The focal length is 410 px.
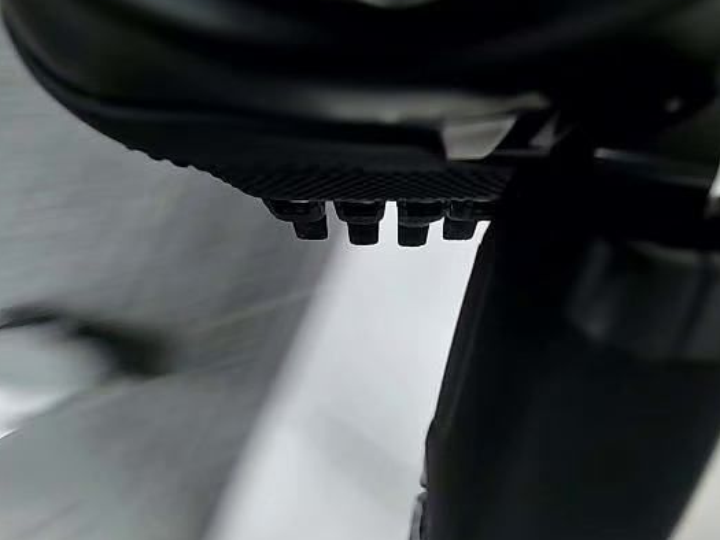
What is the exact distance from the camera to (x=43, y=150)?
570 millimetres

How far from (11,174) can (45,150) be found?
5.1 centimetres

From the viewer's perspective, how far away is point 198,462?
59.5cm

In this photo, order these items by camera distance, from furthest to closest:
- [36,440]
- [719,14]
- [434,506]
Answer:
[36,440]
[434,506]
[719,14]

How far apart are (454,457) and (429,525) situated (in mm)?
14

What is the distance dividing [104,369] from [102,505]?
185mm

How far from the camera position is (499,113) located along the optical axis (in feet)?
0.165

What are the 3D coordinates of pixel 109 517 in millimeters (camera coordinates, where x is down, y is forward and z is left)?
(339, 550, 343)

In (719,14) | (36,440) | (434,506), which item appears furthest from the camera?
(36,440)

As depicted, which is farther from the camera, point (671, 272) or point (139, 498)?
point (139, 498)

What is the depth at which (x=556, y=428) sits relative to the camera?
0.050 meters

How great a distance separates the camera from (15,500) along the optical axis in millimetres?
517

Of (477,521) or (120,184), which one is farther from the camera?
(120,184)

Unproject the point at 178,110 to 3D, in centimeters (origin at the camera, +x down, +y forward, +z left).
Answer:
(-1.9, 5.3, 2.2)

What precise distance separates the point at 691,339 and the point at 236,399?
0.649 metres

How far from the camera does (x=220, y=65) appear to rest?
0.047 m

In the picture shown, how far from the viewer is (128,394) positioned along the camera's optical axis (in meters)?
0.573

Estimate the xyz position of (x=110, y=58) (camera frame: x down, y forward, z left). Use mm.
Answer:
(-23, 48, 27)

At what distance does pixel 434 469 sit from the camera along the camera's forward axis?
60 mm

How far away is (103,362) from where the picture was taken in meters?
0.567

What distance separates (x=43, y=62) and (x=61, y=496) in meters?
0.682

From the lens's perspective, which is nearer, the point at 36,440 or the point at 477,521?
the point at 477,521

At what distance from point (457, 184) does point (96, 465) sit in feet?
2.206
